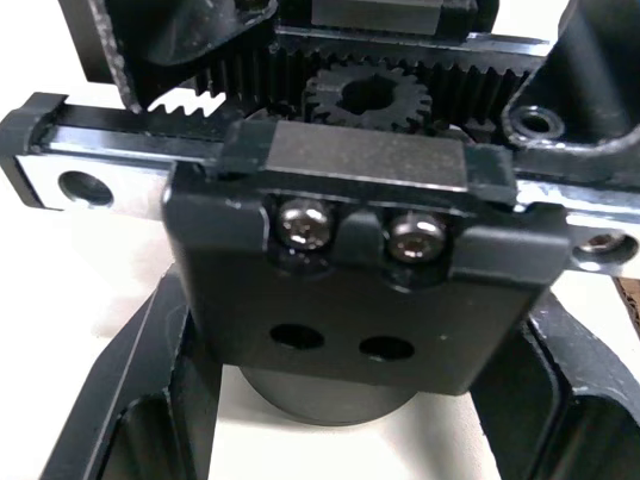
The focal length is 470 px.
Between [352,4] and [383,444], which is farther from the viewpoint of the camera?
[383,444]

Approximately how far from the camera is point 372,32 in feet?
0.224

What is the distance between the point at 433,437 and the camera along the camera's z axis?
9.1cm

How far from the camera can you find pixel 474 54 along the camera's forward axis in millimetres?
65

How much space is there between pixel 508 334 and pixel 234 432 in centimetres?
5.9

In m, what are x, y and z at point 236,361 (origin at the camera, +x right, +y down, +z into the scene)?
(-0.011, 0.016, 0.061)

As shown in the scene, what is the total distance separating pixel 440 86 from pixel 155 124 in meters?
0.039

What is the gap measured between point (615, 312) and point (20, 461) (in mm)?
129

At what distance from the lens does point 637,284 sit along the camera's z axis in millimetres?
114

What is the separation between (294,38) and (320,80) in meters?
0.011

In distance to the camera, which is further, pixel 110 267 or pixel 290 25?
pixel 110 267

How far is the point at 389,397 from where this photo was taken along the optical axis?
3.09 inches

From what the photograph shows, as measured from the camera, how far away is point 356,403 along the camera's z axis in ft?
0.255

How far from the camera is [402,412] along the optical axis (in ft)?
0.308

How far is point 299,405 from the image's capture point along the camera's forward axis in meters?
0.080

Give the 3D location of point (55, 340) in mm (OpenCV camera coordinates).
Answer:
(-58, 22, 100)

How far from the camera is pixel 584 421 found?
0.198ft

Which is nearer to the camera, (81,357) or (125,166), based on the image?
(125,166)

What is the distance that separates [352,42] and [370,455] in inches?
2.86

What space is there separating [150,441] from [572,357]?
0.182ft

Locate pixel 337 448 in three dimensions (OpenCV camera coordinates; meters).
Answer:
(0.003, 0.039, 0.090)
